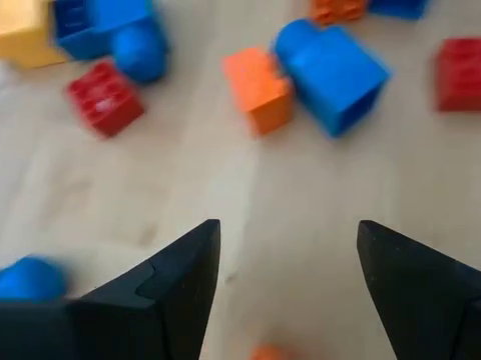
Question: If tape were laid horizontally from the left edge of the picture, which would it reach only using more tape, the blue brick at 338,73 or the orange block at 262,89?
(A) the orange block (B) the blue brick
Answer: B

Question: Knock the blue brick at 338,73 into the orange block at 262,89: which way does the orange block at 262,89 go on camera, right or left?
(A) left (B) right
Answer: A

